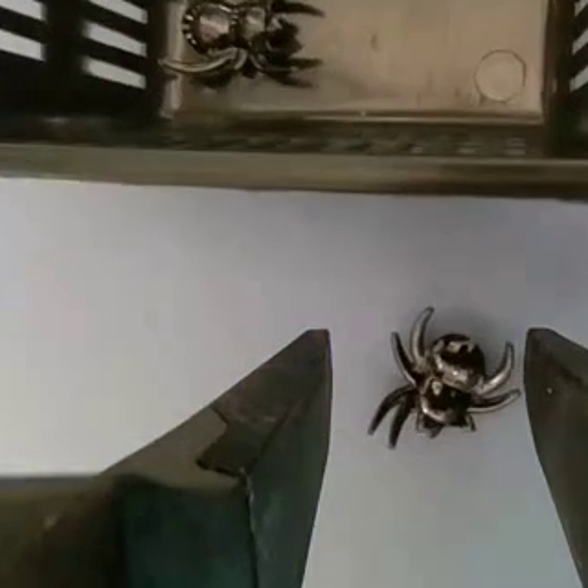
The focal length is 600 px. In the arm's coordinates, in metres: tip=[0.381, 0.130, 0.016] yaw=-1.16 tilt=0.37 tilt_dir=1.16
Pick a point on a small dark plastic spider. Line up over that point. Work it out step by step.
Small dark plastic spider: pixel (438, 381)
Where the gripper would land: (446, 340)
Gap right in the image ≈ -0.001 m
Gap up in the image ≈ -0.008 m
Image right, in the arm's axes = (cos(yaw), sin(yaw)) = (cos(-1.16), sin(-1.16)) = (0.399, -0.917)
Image up, in the arm's axes = (-sin(yaw), cos(yaw)) = (0.917, 0.399)
Move = gap right × image right + gap up × image up = -0.001 × (0.399, -0.917) + (-0.008) × (0.917, 0.399) = (-0.008, -0.002) m
New position = tip + move = (0.381, 0.130) + (-0.008, -0.002) = (0.373, 0.128) m
Length of the move = √((-0.008)² + (-0.002)²) = 0.008 m
Already lined up (within 0.02 m)? 0.008 < 0.02, so yes
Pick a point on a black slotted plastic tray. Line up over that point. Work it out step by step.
Black slotted plastic tray: pixel (305, 160)
Where the gripper would land: (446, 340)
Gap right in the image ≈ -0.010 m
Gap up in the image ≈ 0.034 m
Image right, in the arm's axes = (cos(yaw), sin(yaw)) = (cos(-1.16), sin(-1.16)) = (0.399, -0.917)
Image up, in the arm's axes = (-sin(yaw), cos(yaw)) = (0.917, 0.399)
Move = gap right × image right + gap up × image up = -0.010 × (0.399, -0.917) + 0.034 × (0.917, 0.399) = (0.027, 0.023) m
New position = tip + move = (0.381, 0.130) + (0.027, 0.023) = (0.408, 0.153) m
Length of the move = √(0.027² + 0.023²) = 0.035 m
Already lined up (within 0.02 m)? 0.035 ≥ 0.02, so no
